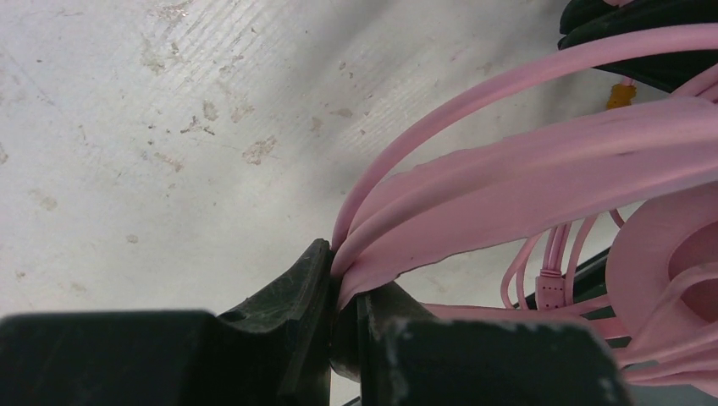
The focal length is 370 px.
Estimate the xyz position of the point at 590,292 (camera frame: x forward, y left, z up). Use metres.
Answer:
(0.286, -0.184, -0.067)

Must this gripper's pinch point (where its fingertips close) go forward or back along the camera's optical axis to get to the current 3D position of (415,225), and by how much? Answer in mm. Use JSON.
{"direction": "back", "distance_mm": 56}

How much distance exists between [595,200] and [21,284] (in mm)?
314

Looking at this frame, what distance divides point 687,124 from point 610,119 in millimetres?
14

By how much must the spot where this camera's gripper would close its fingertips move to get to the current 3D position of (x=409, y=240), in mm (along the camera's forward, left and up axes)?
(-56, -18, 9)

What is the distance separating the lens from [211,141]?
0.199 m

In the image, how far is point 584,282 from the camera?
11.13 inches

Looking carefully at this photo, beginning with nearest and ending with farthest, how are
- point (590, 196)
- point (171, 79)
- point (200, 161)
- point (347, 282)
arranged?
1. point (590, 196)
2. point (347, 282)
3. point (171, 79)
4. point (200, 161)

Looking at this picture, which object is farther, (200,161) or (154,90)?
(200,161)

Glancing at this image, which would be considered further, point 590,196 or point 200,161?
point 200,161

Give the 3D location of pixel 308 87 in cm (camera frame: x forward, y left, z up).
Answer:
(18.9, 2.5, 6.2)

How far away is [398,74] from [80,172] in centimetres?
18.2

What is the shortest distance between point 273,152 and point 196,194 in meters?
0.053

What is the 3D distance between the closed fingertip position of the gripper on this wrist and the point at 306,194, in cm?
8.2

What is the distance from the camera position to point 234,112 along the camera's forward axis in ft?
0.631

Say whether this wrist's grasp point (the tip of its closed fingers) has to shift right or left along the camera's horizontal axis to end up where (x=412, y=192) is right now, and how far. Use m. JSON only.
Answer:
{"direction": "right", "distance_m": 0.019}

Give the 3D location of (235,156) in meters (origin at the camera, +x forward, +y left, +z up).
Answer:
(0.205, 0.068, 0.029)

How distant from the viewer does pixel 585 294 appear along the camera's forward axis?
0.287 meters

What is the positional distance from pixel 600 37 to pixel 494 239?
115mm

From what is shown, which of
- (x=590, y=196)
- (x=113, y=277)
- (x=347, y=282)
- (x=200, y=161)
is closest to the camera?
(x=590, y=196)

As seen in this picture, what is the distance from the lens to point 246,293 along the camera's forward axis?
260 millimetres

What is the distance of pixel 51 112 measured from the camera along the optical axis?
0.595 ft

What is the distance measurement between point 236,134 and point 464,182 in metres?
0.146

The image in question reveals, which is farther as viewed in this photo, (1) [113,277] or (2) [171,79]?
(1) [113,277]

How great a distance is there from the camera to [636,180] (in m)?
0.076

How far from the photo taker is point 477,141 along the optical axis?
0.216 meters

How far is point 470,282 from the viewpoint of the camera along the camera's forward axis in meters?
0.278
